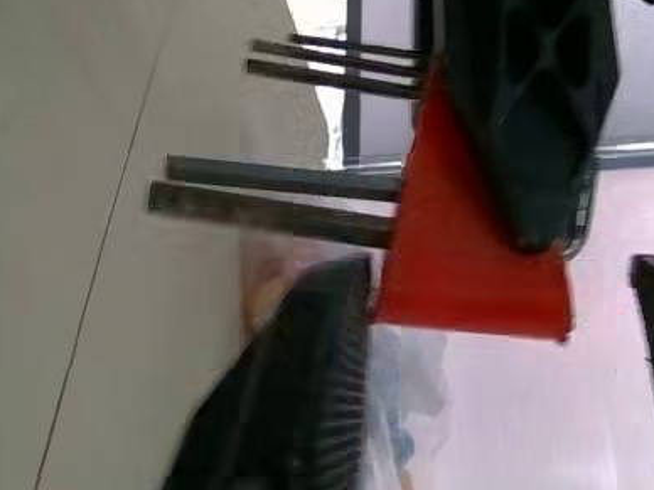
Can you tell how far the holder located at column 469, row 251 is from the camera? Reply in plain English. 9.5 centimeters or so.
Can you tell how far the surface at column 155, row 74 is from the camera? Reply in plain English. 42.7 centimeters or so.
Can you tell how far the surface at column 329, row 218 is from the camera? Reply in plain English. 10.9 centimeters or so.
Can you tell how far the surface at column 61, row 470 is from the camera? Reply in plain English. 31.6 centimeters or so.
